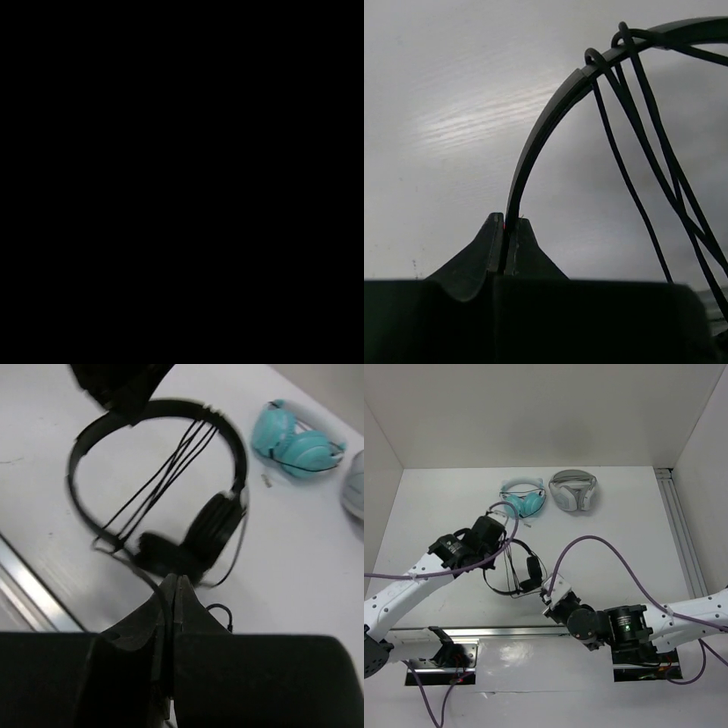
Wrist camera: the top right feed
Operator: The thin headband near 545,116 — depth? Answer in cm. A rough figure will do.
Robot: around 12 cm
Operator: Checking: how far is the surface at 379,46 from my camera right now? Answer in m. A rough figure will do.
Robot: around 0.30 m
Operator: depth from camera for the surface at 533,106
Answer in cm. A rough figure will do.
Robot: around 30 cm
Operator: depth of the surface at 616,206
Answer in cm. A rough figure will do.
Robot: around 31 cm
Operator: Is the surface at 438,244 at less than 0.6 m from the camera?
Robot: yes
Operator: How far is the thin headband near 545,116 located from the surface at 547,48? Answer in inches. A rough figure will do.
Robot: around 8 in
